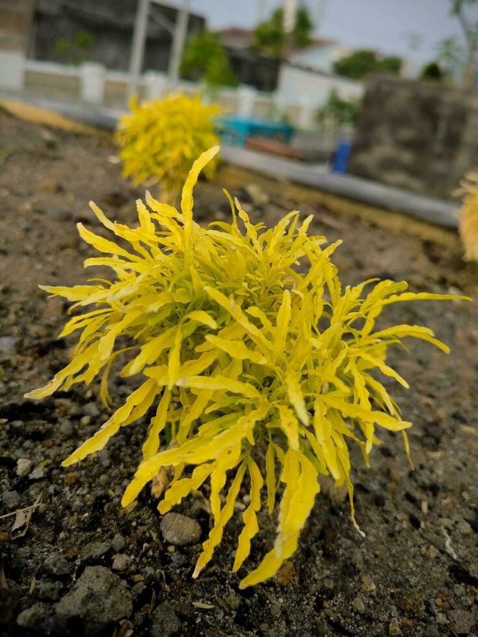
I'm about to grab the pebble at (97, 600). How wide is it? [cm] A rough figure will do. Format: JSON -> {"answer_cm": 5}
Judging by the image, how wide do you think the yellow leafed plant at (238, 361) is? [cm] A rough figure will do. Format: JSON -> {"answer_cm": 25}
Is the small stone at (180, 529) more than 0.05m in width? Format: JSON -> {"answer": false}
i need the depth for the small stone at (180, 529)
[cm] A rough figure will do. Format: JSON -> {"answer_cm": 55}
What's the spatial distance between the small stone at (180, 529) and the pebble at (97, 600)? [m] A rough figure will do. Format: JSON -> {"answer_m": 0.07}
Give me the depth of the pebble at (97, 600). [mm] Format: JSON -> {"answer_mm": 506}
